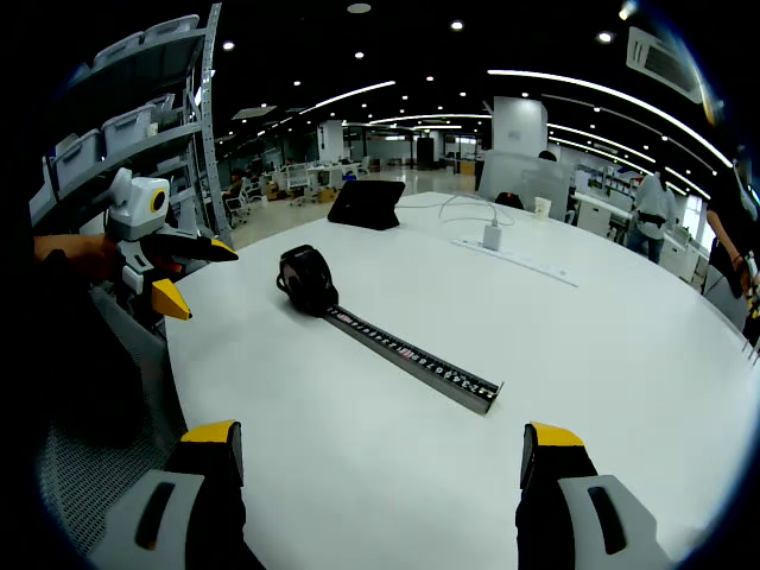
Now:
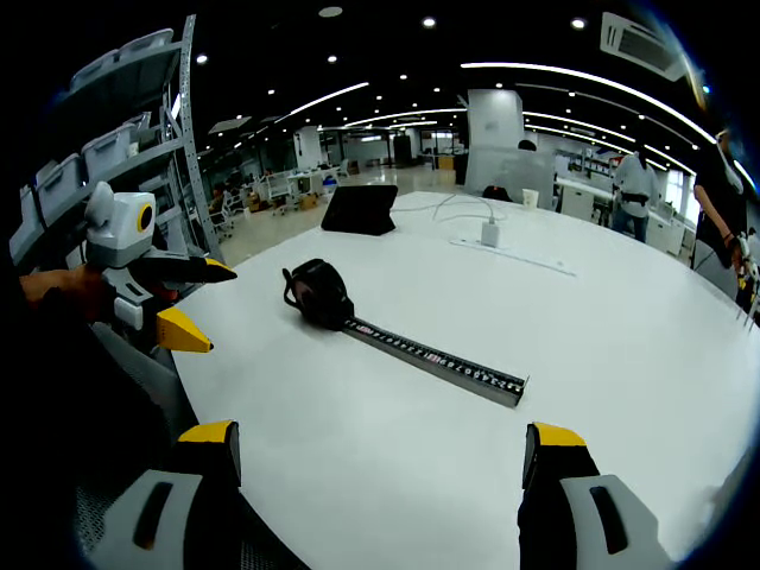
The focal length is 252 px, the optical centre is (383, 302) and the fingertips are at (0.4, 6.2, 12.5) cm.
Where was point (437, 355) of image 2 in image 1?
[411, 350]
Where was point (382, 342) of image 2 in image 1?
[360, 332]
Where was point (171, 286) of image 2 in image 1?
[179, 260]
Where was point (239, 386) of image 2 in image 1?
[219, 360]
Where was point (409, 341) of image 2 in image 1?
[385, 333]
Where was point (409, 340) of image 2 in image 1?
[385, 332]
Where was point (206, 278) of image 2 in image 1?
[210, 257]
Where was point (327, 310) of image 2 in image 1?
[310, 296]
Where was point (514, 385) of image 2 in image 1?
[487, 390]
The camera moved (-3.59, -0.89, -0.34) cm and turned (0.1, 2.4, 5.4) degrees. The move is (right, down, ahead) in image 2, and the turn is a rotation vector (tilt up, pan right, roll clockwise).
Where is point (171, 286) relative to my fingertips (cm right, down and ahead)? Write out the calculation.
In image 1: (179, 260)
Lens distortion: too large to triangulate
Depth by eye ≈ 20.7 cm
Right of the camera ≈ -23.7 cm
Down from the camera ≈ -1.8 cm
From the fingertips = (right, down, depth) - fingertips = (-23.7, -1.8, 20.7) - (0.4, 6.2, 12.5) = (-24.1, -8.0, 8.2) cm
If I closed now, would that point be between the fingertips? no
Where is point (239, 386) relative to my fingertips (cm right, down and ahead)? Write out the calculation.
In image 1: (219, 360)
Lens distortion: too large to triangulate
Depth by eye ≈ 26.1 cm
Right of the camera ≈ -17.8 cm
Down from the camera ≈ 10.3 cm
From the fingertips = (right, down, depth) - fingertips = (-17.8, 10.3, 26.1) - (0.4, 6.2, 12.5) = (-18.2, 4.1, 13.6) cm
If I closed now, would that point be between the fingertips? no
